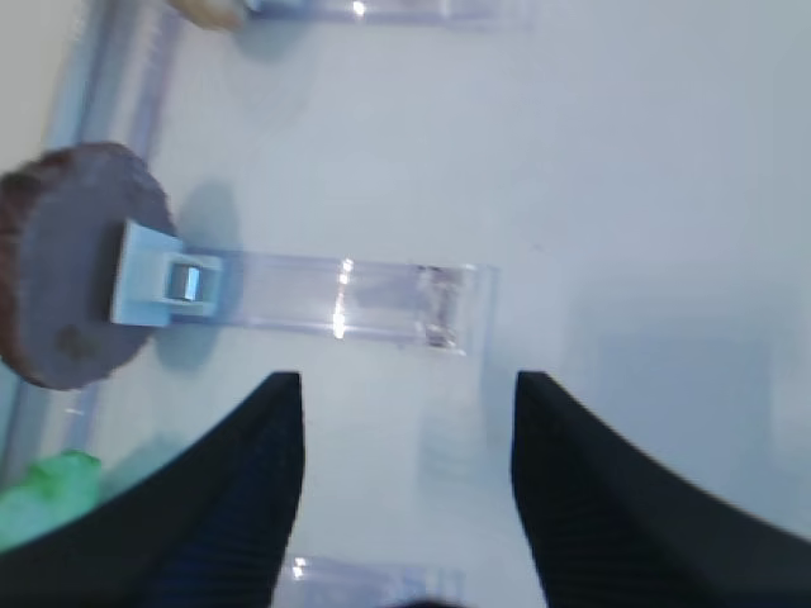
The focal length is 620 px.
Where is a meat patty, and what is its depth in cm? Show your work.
Pixel: (70, 260)
Edge pixels: (88, 143), (88, 384)
Size in the image = 384 - 143 = 241 px
True size: about 8.3 cm
Depth = focal length * true size / size in the image = 620 * 8.3 / 241 = 21.4 cm
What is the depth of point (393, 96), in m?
0.271
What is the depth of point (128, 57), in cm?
29.1
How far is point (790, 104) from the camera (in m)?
0.249
